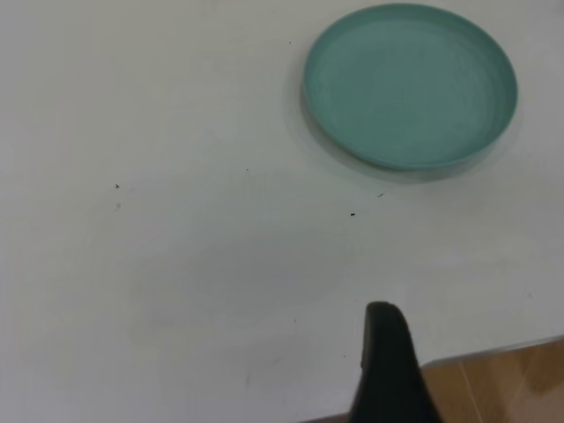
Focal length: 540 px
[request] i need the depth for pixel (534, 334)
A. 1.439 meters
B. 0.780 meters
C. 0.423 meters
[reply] C
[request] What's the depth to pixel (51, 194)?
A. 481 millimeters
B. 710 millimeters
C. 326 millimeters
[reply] A
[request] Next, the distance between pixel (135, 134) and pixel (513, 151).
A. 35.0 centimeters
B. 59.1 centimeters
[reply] A
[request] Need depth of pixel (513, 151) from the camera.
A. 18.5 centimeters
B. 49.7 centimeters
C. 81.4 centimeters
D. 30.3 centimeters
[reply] B
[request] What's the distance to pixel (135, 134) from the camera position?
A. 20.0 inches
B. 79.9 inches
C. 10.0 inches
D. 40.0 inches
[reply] A
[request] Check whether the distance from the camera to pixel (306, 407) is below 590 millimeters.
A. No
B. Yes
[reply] B
